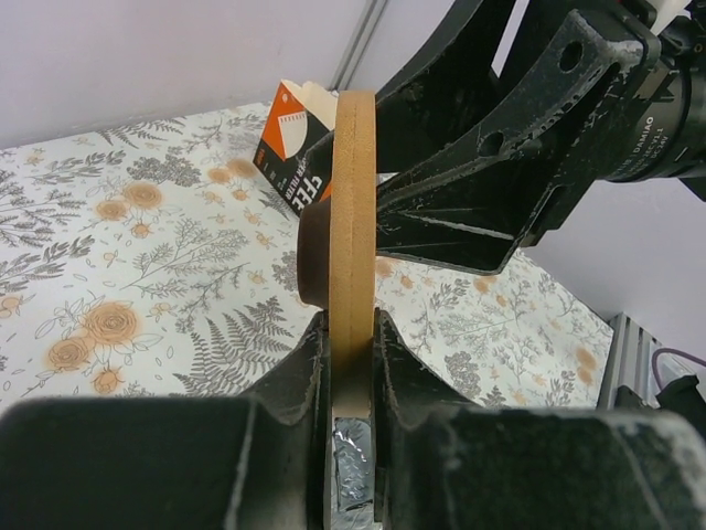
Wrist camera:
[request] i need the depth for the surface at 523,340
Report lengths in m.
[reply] 0.634 m
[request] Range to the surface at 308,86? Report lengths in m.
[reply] 0.557 m
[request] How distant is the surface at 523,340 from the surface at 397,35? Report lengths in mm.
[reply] 604 mm
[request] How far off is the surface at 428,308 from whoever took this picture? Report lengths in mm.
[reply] 587 mm
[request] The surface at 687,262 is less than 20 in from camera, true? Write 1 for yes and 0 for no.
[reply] 0
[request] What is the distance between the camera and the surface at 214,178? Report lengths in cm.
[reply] 56.2 cm
